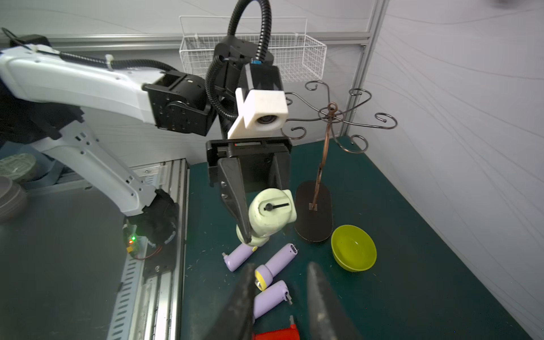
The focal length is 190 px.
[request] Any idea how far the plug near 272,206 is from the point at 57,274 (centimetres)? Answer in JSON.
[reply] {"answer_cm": 62.4}
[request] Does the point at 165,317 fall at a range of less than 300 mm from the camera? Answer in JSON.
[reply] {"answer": false}
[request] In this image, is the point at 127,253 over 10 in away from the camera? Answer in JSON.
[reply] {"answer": true}
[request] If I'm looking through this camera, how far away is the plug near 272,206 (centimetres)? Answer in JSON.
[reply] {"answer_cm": 16.5}
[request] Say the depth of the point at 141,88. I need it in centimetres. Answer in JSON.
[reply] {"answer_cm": 25.1}
